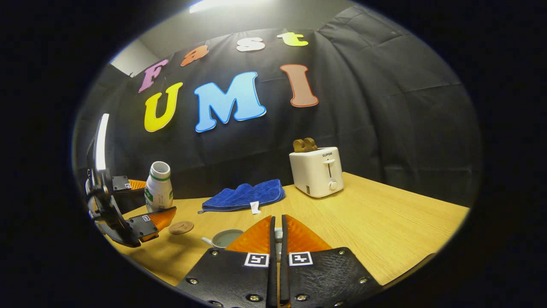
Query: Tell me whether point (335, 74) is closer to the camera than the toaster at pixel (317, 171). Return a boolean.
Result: False
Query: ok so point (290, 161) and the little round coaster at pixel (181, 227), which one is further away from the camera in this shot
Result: Point (290, 161).
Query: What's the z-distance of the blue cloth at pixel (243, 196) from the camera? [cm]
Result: About 44.5 centimetres.
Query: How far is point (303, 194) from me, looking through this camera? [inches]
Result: About 18.8 inches.
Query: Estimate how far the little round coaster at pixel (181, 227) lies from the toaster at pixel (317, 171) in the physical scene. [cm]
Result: About 44.9 centimetres.
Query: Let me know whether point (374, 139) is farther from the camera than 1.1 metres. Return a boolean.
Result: False
